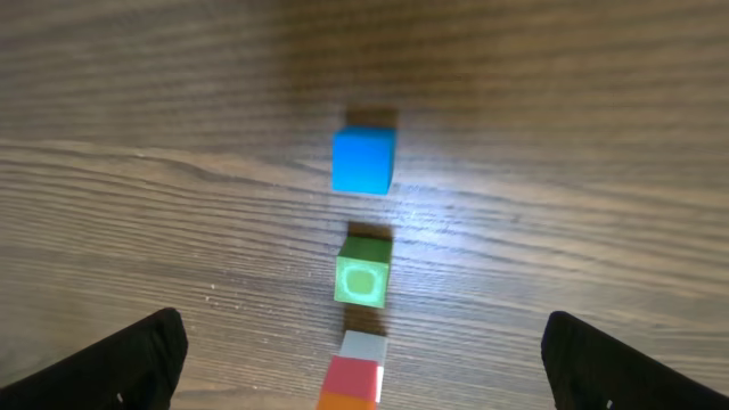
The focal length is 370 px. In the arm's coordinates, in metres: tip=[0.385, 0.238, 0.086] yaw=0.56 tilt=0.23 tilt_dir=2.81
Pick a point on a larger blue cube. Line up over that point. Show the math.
Larger blue cube: at (362, 165)
Where the gripper would land: (396, 204)
Error right in the image ≈ -0.015 m
Error up in the image ≈ 0.026 m
Image right, in the arm's axes = (cos(yaw), sin(yaw)) = (cos(0.56), sin(0.56)) = (0.847, 0.531)
Image up, in the arm's axes = (-sin(yaw), cos(yaw)) = (-0.531, 0.847)
Move = error right · image right + error up · image up = -0.015 · (0.847, 0.531) + 0.026 · (-0.531, 0.847) = (-0.027, 0.014) m
Target = tip + move = (0.385, 0.238) + (-0.027, 0.014) = (0.358, 0.252) m
Distance to move = √((-0.027)² + 0.014²) = 0.030 m
Lined up to begin with (within 0.02 m)? 0.030 ≥ 0.02, so no
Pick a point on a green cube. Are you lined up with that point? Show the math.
Green cube: at (362, 260)
Where the gripper would land: (396, 204)
Error right in the image ≈ -0.013 m
Error up in the image ≈ -0.023 m
Image right, in the arm's axes = (cos(yaw), sin(yaw)) = (cos(0.56), sin(0.56)) = (0.847, 0.531)
Image up, in the arm's axes = (-sin(yaw), cos(yaw)) = (-0.531, 0.847)
Move = error right · image right + error up · image up = -0.013 · (0.847, 0.531) + (-0.023) · (-0.531, 0.847) = (0.001, -0.026) m
Target = tip + move = (0.385, 0.238) + (0.001, -0.026) = (0.386, 0.212) m
Distance to move = √(0.001² + (-0.026)²) = 0.026 m
Lined up (within 0.02 m)? 0.026 ≥ 0.02, so no
